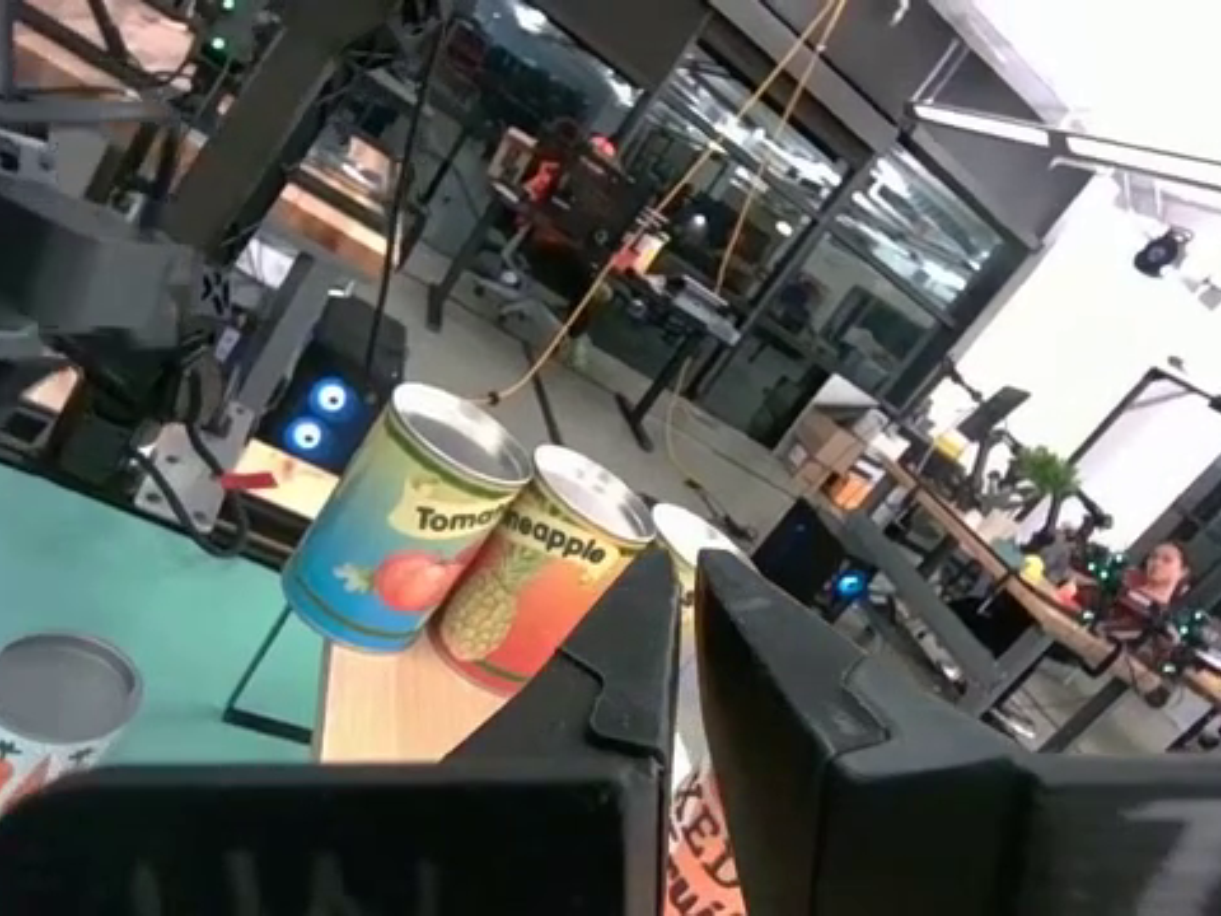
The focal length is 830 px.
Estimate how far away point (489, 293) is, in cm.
420.7
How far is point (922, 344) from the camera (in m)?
4.79
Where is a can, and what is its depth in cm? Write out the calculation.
Location: (438, 471)
Edges: (334, 640), (478, 408)
Span in the image = √((478 - 334)² + (640 - 408)²) = 273 px
True span ≈ 11.5 cm
Depth = focal length · true span / span in the image = 830 · 11.5 / 273 = 35.0 cm
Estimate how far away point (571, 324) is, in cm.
430.5
